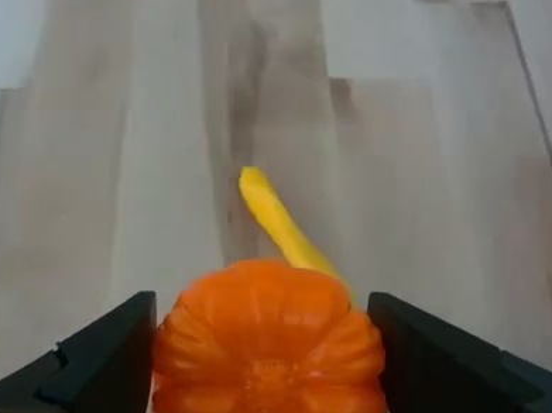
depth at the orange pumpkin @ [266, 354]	9.0 centimeters
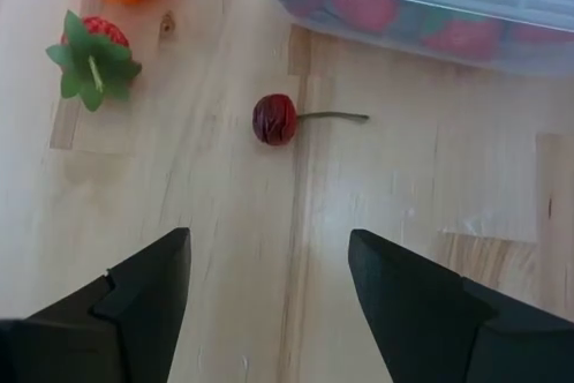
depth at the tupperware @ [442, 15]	12.7 centimeters
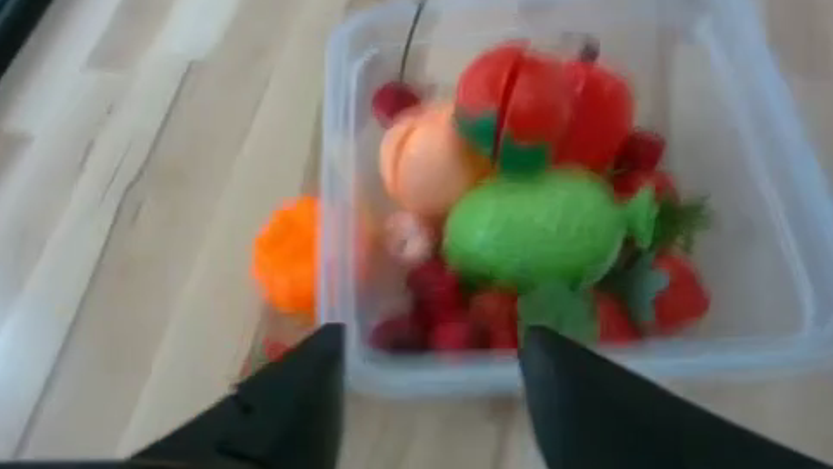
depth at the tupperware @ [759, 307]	23.4 centimeters
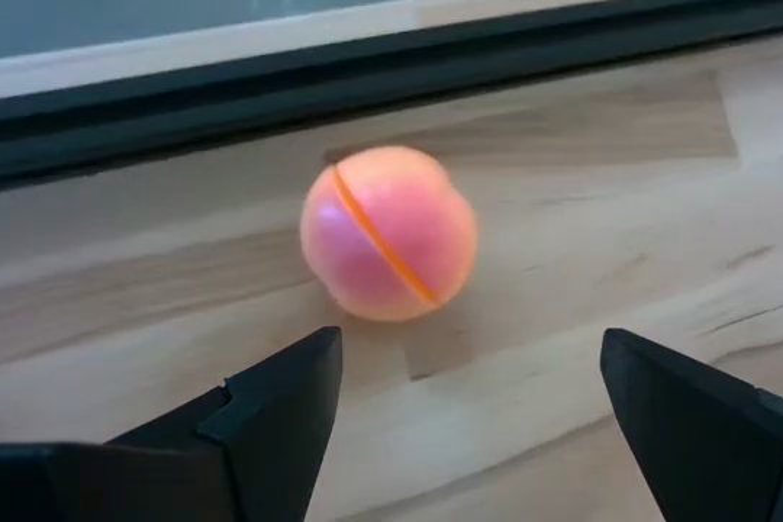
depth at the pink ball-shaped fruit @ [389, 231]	12.8 centimeters
